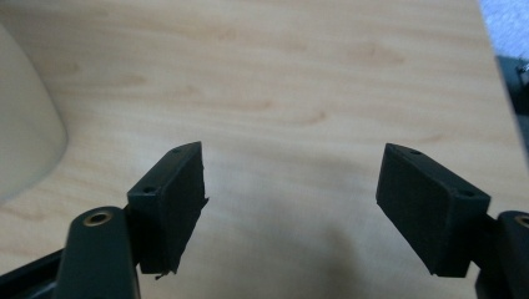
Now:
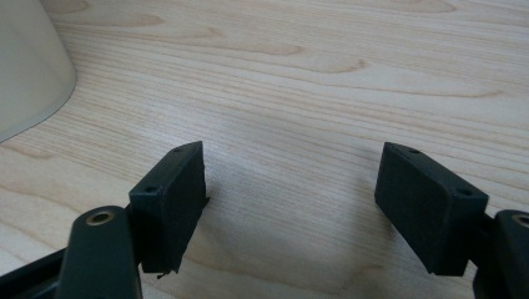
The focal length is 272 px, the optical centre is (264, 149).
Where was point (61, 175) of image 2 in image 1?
[55, 233]
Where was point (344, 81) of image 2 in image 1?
[308, 132]
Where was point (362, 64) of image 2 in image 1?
[323, 115]
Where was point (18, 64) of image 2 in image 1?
[16, 136]
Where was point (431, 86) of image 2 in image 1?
[382, 133]
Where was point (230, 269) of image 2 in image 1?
out of view
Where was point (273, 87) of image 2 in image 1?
[246, 140]
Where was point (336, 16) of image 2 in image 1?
[300, 71]
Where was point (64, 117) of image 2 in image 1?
[56, 177]
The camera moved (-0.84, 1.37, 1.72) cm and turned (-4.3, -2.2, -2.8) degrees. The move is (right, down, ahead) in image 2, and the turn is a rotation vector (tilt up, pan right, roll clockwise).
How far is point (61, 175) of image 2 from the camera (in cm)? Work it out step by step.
Match in image 1: (55, 233)
Lens distortion: small
Without the rotation = (55, 233) rotated by (4.3, 2.2, 2.8) degrees = (72, 200)
Parallax in y = 200 - 175 = 25 px
Pixels from centre = 200 - 149 = 51 px
Depth = (focal length * move down - pixels from centre * move ahead) / parallax = (272 * 1.37 - 51 * 1.72) / 25 = (372.64 - 87.72) / 25 = 284.92 / 25 = 11.4 cm
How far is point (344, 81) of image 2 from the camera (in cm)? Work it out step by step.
Match in image 1: (308, 132)
Lens distortion: small
Without the rotation = (308, 132) rotated by (4.3, 2.2, 2.8) degrees = (320, 114)
Parallax in y = 114 - 81 = 33 px
Pixels from centre = 114 - 149 = -35 px
Depth = (focal length * move down - pixels from centre * move ahead) / parallax = (272 * 1.37 - (-35) * 1.72) / 33 = (372.64 - (-60.2)) / 33 = 432.84 / 33 = 13.1 cm
